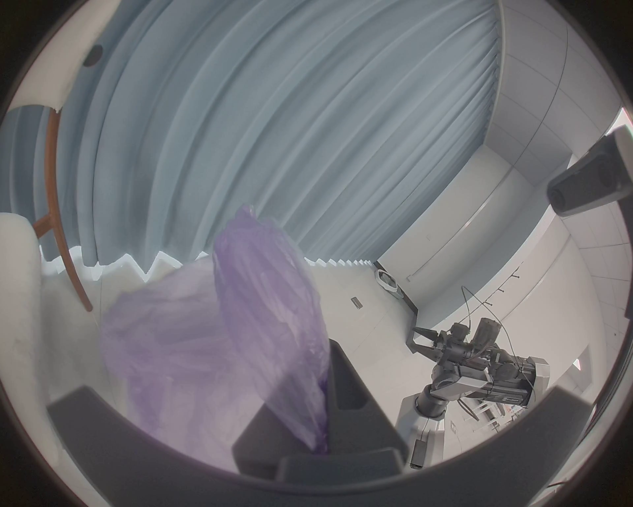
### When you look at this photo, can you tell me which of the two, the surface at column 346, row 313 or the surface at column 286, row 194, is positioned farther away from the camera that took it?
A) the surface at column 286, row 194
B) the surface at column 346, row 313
B) the surface at column 346, row 313

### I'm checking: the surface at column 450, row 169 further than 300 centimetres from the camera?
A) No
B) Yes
A) No

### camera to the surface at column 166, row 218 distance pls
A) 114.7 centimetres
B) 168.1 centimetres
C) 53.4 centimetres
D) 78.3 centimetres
C) 53.4 centimetres

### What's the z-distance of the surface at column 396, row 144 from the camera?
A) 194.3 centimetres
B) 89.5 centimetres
B) 89.5 centimetres

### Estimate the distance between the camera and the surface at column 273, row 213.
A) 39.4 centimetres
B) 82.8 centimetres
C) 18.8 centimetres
B) 82.8 centimetres

